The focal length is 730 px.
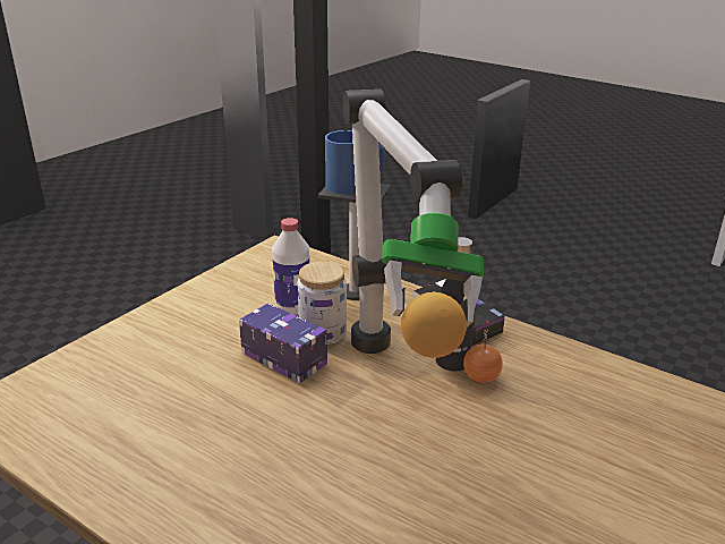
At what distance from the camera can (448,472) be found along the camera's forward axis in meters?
1.028

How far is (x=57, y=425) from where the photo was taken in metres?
1.111

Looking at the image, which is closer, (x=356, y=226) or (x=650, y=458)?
(x=650, y=458)

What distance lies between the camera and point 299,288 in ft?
4.135

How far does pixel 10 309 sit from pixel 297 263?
1641 millimetres

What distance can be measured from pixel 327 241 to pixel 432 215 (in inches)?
74.99

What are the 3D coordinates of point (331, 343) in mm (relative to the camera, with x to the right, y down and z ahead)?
(-55, 127, 1294)

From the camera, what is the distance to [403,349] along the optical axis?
4.230ft

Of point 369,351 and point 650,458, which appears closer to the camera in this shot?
point 650,458

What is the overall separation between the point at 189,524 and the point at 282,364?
329mm

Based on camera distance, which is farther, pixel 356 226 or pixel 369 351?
pixel 356 226

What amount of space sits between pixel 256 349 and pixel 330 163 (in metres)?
0.356

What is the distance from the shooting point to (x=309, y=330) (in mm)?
1213

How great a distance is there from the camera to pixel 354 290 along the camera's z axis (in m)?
1.444

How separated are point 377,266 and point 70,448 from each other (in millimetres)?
537

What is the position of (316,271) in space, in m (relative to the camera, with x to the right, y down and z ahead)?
(-0.080, -0.001, 1.266)

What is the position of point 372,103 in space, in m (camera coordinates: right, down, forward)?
(0.015, -0.262, 1.134)

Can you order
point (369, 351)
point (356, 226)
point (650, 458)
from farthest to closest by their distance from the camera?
point (356, 226) → point (369, 351) → point (650, 458)

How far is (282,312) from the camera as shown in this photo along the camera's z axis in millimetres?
1261

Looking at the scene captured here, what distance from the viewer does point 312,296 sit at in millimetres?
1245

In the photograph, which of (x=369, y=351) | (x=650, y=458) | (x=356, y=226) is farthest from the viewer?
(x=356, y=226)

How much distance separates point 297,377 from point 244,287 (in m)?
0.337

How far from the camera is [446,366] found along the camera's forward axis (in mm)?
1234
